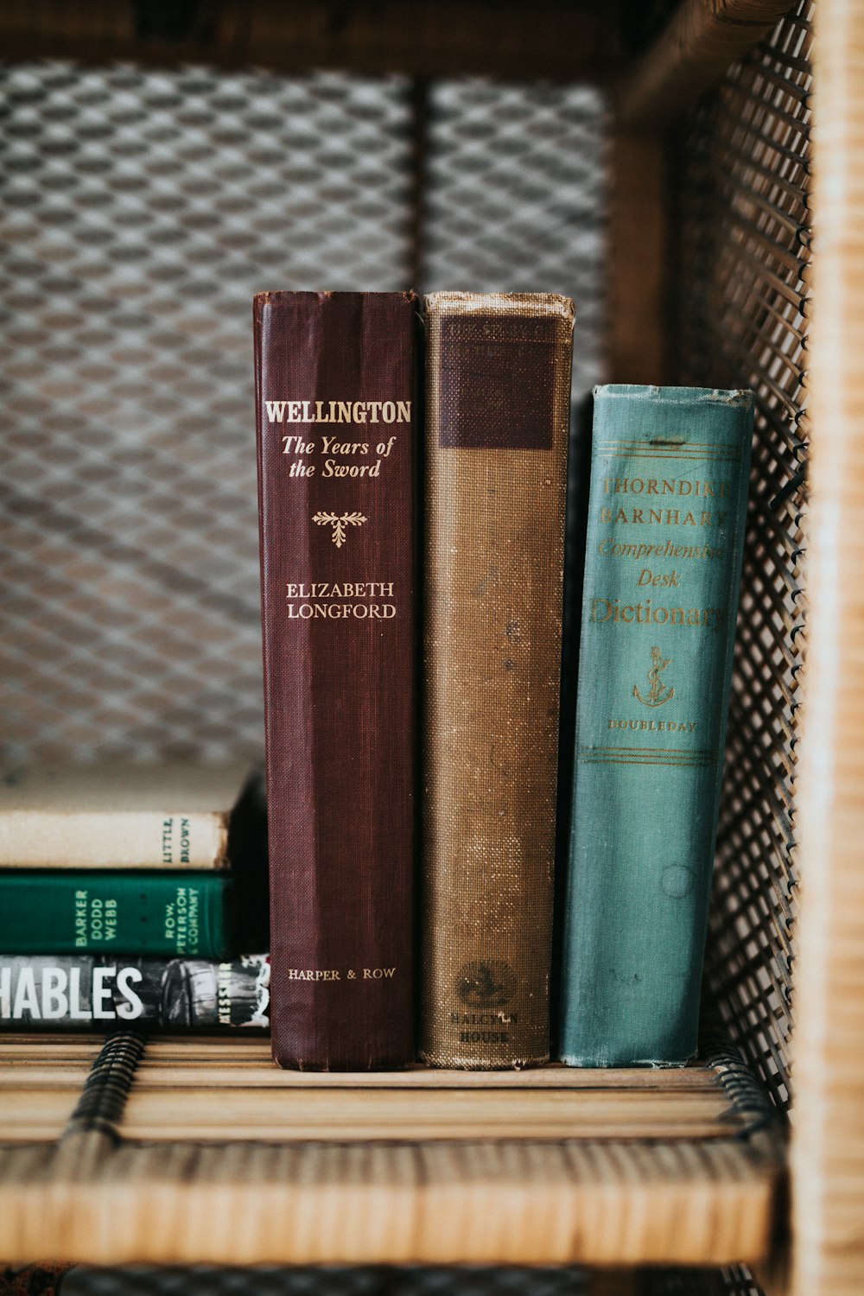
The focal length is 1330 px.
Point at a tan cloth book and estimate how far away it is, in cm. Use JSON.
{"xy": [493, 671], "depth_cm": 41.1}
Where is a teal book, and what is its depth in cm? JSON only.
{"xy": [653, 718], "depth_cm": 41.9}
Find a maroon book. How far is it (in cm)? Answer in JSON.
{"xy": [339, 674], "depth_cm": 40.9}
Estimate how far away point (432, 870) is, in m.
0.419
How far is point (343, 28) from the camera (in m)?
0.529
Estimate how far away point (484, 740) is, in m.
0.412
